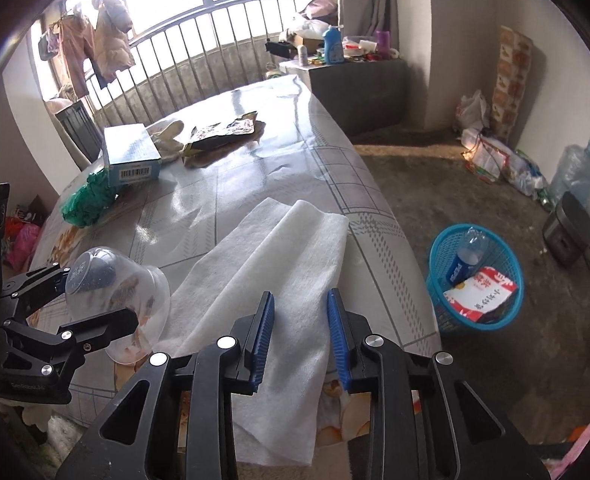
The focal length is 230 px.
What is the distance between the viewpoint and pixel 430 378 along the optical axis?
0.058m

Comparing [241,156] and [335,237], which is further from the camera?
[241,156]

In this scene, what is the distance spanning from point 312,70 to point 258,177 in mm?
840

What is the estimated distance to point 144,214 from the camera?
0.227 metres

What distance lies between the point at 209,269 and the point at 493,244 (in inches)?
23.24

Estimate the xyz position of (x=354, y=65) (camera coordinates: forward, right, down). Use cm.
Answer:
(79.4, 25.8, -78.4)

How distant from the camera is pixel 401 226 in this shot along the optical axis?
717 millimetres

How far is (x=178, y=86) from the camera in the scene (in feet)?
5.499

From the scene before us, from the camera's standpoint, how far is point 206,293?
14.7 cm

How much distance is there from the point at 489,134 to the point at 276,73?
6.005 feet

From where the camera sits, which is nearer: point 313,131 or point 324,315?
point 324,315

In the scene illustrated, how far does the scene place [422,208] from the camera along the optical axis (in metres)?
0.751

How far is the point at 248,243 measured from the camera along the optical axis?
168 mm

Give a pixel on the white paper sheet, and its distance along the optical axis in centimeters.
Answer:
(270, 266), 14.2 centimeters

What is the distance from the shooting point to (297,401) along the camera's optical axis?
0.094 metres

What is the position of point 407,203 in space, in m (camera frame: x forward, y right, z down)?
(0.775, 0.414, -0.136)

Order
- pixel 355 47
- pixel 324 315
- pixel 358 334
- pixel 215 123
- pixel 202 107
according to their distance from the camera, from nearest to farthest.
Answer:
1. pixel 358 334
2. pixel 324 315
3. pixel 215 123
4. pixel 202 107
5. pixel 355 47

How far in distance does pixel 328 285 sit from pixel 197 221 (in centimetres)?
13.8

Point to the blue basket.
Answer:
[439,258]
